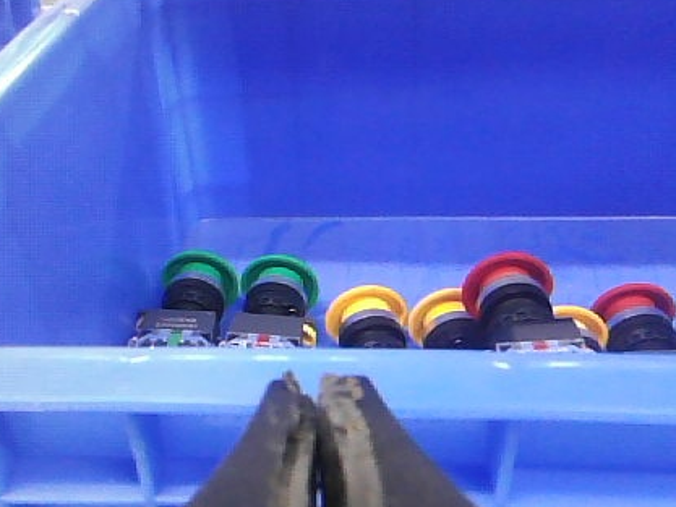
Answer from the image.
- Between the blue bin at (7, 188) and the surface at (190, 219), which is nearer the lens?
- the blue bin at (7, 188)
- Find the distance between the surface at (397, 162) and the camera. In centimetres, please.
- 44.8 centimetres
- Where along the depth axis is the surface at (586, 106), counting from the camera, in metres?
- 0.425 metres
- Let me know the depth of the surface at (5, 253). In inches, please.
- 9.4 inches
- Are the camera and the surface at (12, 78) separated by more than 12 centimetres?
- yes
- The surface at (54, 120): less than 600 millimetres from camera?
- yes
